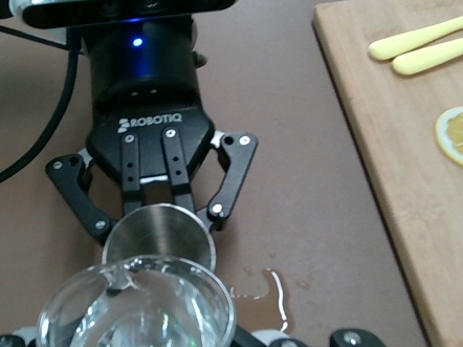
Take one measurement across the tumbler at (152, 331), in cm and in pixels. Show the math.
True span ≈ 5.5 cm
Opposite edges: (38, 331), (235, 331)
Span in the image = 235 - 38 = 197 px
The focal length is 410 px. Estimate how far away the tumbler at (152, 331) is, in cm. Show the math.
Depth = focal length * true span / span in the image = 410 * 5.5 / 197 = 11.4 cm
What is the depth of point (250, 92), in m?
0.39
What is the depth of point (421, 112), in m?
0.33
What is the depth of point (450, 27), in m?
0.37
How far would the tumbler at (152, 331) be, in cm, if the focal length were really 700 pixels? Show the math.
Depth = focal length * true span / span in the image = 700 * 5.5 / 197 = 19.5 cm
